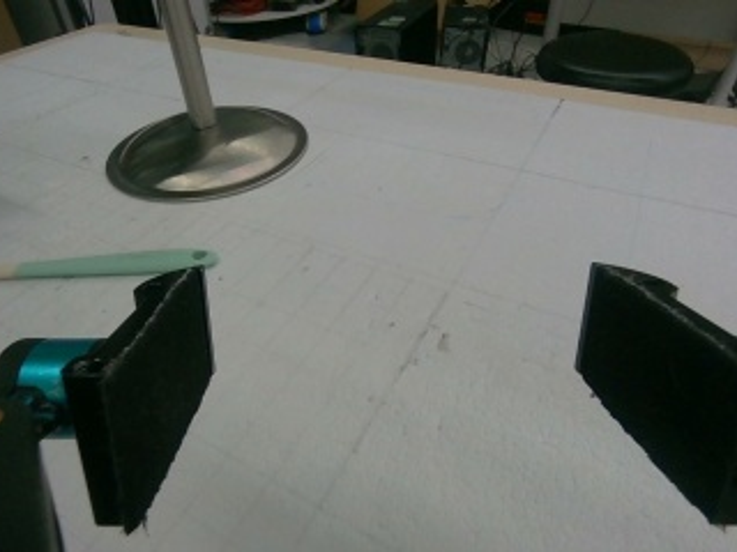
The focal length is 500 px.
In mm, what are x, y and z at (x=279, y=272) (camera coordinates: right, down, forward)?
(-47, -2, 261)

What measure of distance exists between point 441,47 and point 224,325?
1.77m

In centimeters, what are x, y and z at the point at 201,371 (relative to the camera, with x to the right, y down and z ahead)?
(-3.2, 1.8, 9.3)

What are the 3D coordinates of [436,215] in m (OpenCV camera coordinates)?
(0.040, -0.036, 0.298)

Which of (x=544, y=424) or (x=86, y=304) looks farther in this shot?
(x=86, y=304)

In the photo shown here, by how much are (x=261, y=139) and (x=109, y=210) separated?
0.12 m

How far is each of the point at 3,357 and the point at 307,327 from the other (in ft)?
0.53

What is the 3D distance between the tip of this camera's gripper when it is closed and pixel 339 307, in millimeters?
130

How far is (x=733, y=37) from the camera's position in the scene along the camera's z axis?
1593 millimetres

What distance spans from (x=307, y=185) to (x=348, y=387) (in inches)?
6.47

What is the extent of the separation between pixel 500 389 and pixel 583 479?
0.04m

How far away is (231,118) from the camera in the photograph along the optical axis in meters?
0.39

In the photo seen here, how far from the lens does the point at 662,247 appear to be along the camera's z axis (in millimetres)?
273

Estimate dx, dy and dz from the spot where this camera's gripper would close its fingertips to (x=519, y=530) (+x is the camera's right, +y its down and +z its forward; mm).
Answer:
(46, 76, 51)

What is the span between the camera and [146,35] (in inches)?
24.42

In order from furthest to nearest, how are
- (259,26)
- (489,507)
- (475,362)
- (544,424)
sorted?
1. (259,26)
2. (475,362)
3. (544,424)
4. (489,507)

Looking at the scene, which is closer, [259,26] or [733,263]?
[733,263]

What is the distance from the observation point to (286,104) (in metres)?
0.43

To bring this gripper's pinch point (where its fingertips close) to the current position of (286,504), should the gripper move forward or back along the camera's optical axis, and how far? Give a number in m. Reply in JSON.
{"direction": "forward", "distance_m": 0.057}

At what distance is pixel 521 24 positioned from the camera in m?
2.28

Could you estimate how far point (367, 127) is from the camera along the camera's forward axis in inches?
15.40

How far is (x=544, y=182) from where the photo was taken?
0.32m

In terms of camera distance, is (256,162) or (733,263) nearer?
(733,263)

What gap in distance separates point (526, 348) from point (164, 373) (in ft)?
0.57

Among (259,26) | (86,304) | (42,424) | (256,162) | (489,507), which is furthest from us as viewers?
(259,26)

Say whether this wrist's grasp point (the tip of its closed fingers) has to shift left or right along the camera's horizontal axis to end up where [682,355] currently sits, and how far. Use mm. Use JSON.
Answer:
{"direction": "right", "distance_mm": 43}

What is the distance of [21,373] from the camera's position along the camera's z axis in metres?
0.07
